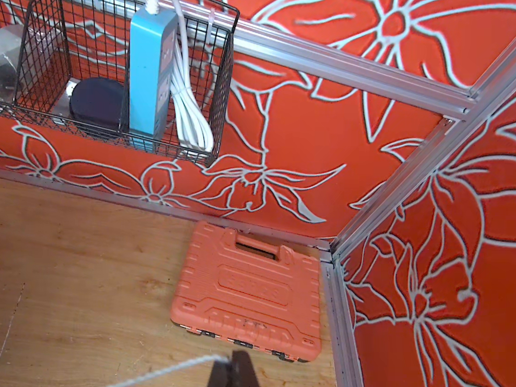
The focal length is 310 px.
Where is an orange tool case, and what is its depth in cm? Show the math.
Pixel: (248, 290)
Opposite edges: (181, 272), (320, 312)
Size in pixels = √((320 - 181)² + (312 - 272)²) = 145 px
True size ≈ 26.7 cm
Depth = focal length · true size / size in pixels = 310 · 26.7 / 145 = 57.1 cm
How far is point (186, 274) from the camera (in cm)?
55.5
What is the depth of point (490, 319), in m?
0.393
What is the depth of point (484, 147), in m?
0.451
